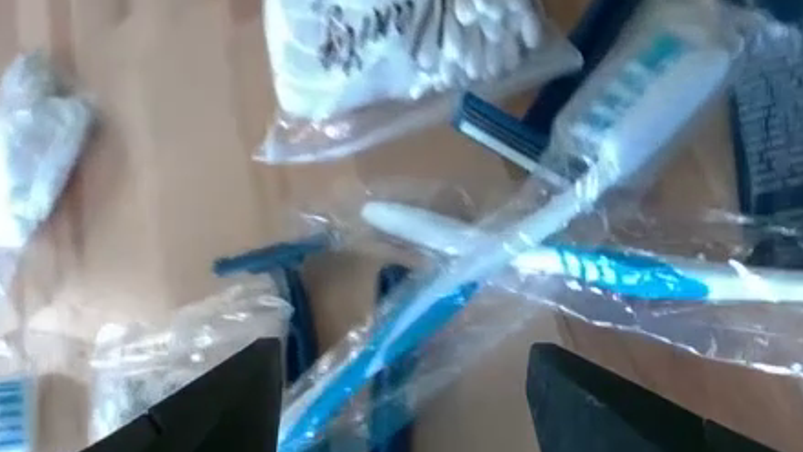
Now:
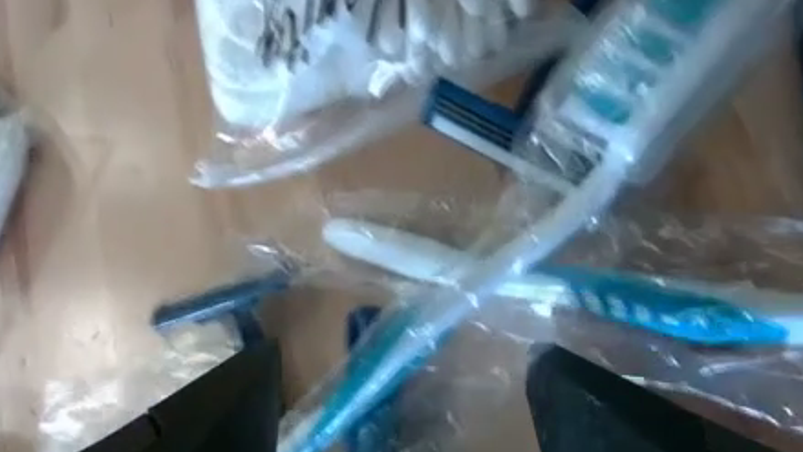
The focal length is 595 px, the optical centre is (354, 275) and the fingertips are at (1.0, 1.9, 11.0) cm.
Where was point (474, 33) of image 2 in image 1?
[493, 57]
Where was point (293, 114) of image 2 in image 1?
[344, 109]
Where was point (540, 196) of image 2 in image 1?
[544, 189]
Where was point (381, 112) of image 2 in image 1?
[416, 112]
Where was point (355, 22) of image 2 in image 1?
[402, 41]
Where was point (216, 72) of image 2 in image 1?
[280, 69]
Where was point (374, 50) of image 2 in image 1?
[414, 63]
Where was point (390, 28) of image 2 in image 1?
[429, 47]
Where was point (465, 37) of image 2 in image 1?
[486, 59]
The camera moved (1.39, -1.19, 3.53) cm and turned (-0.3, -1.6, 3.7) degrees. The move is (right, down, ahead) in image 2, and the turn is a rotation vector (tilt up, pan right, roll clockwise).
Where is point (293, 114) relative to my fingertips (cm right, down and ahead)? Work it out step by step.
Same point in image 1: (344, 109)
Lens distortion: small
With the camera's turn undone = (344, 109) rotated by (0.3, 1.6, -3.7) degrees = (350, 106)
Shift in x = 350 - 293 = 57 px
Pixels from centre = 350 - 354 = -4 px
Depth = (focal length × move right - pixels from centre × move ahead) / shift = (595 × 1.39 - (-4) × 3.53) / 57 = (827.05 - (-14.12)) / 57 = 841.17 / 57 = 14.8 cm
Right of the camera = (x - centre x) × depth / focal length = (293 - 354) × 14.8 / 595 = -1.5 cm
Down from the camera = (y - centre y) × depth / focal length = (114 - 275) × 14.8 / 595 = -4.0 cm
Offset = (right, down, depth) - fingertips = (-1.5, -4.0, 14.8) - (1.0, 1.9, 11.0) = (-2.5, -5.9, 3.8) cm
Between the fingers? no
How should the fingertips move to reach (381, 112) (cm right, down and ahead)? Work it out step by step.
Same point in image 1: (416, 112)
Lens distortion: small
With the camera's turn undone = (416, 112) rotated by (0.3, 1.6, -3.7) degrees = (422, 104)
Shift in x = 422 - 381 = 41 px
Pixels from centre = 422 - 354 = 68 px
Depth = (focal length × move right - pixels from centre × move ahead) / shift = (595 × 1.39 - 68 × 3.53) / 41 = (827.05 - 240.04) / 41 = 587.01 / 41 = 14.3 cm
Right of the camera = (x - centre x) × depth / focal length = (381 - 354) × 14.3 / 595 = 0.6 cm
Down from the camera = (y - centre y) × depth / focal length = (112 - 275) × 14.3 / 595 = -3.9 cm
Offset = (right, down, depth) - fingertips = (0.6, -3.9, 14.3) - (1.0, 1.9, 11.0) = (-0.4, -5.8, 3.3) cm
Between the fingers? no
